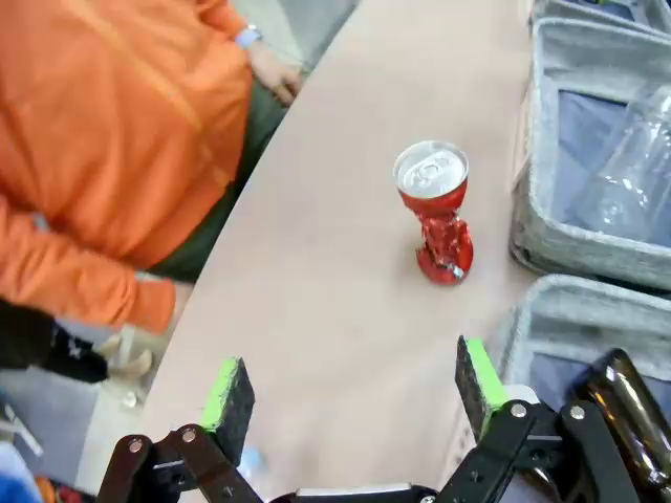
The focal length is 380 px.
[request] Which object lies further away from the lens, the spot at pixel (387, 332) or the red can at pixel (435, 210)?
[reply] the spot at pixel (387, 332)
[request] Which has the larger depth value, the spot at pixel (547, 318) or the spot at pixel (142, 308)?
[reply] the spot at pixel (142, 308)
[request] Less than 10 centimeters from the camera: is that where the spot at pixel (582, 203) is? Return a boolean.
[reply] false
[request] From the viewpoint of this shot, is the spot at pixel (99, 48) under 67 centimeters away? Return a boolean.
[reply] true
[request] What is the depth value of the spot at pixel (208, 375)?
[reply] approx. 35.6 centimeters
